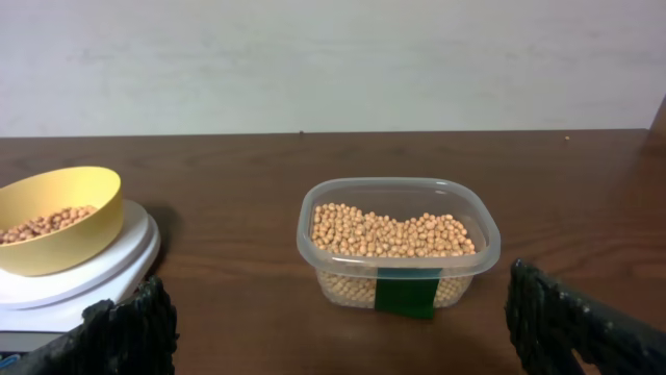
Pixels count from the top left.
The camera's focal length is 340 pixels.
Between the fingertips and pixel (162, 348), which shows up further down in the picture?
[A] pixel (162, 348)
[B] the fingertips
[A] pixel (162, 348)
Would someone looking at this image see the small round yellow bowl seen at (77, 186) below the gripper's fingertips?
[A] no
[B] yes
[A] no
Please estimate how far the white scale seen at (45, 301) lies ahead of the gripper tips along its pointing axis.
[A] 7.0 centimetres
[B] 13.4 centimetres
[B] 13.4 centimetres
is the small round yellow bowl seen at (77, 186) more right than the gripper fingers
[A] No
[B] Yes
[A] No
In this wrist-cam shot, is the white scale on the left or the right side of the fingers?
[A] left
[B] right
[A] left
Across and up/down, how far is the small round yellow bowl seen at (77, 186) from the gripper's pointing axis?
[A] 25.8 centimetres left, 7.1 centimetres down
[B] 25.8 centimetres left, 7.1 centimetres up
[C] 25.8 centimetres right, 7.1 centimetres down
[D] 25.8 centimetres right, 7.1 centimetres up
[A] 25.8 centimetres left, 7.1 centimetres down
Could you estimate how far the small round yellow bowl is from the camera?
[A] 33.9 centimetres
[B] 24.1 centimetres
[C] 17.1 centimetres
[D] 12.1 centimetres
[A] 33.9 centimetres
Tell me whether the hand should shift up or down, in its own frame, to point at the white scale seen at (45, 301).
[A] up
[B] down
[B] down
